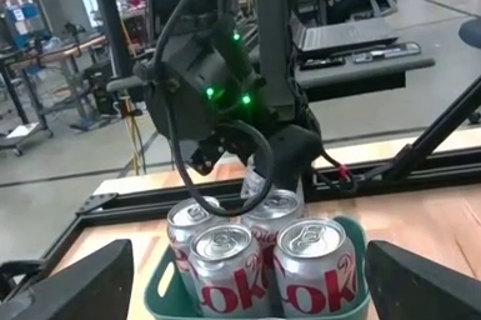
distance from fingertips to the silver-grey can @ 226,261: 22 cm
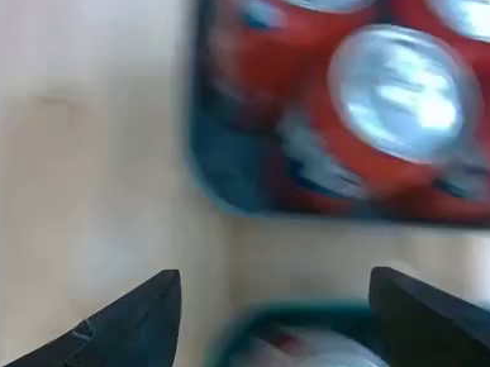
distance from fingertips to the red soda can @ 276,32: 10 cm
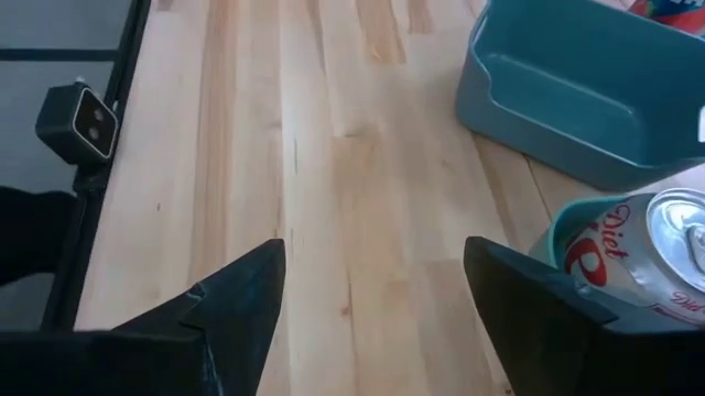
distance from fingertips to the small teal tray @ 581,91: 37 cm
